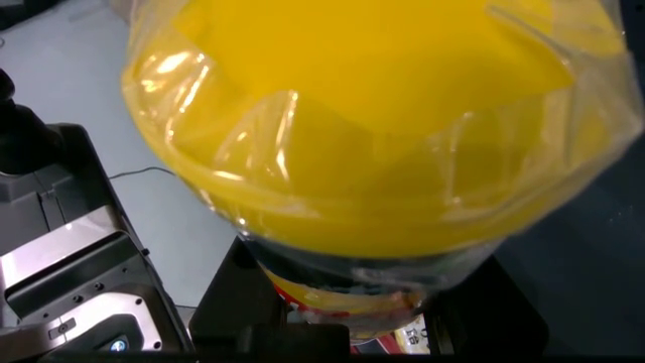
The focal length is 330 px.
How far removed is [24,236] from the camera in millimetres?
408

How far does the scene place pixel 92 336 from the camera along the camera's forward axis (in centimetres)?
35.8

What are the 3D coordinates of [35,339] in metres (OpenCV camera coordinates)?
(-0.306, 0.169, 0.359)

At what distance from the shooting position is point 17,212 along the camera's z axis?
0.424 m

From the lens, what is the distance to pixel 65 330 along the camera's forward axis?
36.3cm

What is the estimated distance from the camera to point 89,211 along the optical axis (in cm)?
42.9

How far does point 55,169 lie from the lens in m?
0.458

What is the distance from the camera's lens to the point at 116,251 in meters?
0.402

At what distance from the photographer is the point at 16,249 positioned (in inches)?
15.75

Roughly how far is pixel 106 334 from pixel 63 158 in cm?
26.1

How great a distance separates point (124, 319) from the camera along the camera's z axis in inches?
14.34

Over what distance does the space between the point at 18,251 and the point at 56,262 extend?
54mm

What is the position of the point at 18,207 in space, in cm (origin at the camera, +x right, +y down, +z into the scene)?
(-38.8, 3.1, 42.8)

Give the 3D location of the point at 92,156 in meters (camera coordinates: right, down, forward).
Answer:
(-0.325, -0.038, 0.473)
